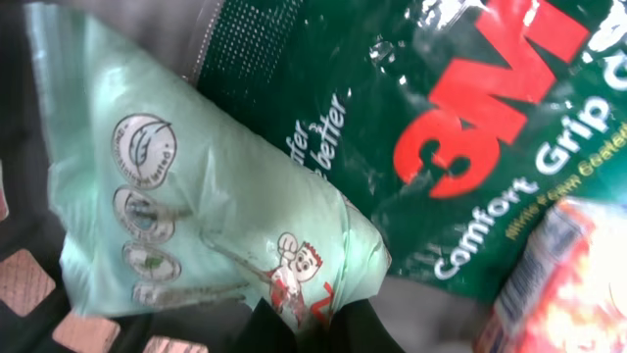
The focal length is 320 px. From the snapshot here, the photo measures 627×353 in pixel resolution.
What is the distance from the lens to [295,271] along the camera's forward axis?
0.073 meters

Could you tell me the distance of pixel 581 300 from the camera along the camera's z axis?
0.317ft

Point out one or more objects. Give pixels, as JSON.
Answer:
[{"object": "orange packet", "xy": [558, 285]}]

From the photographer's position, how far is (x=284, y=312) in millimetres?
70

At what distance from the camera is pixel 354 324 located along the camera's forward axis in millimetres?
64

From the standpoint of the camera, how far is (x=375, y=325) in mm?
63

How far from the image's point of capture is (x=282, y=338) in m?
0.062
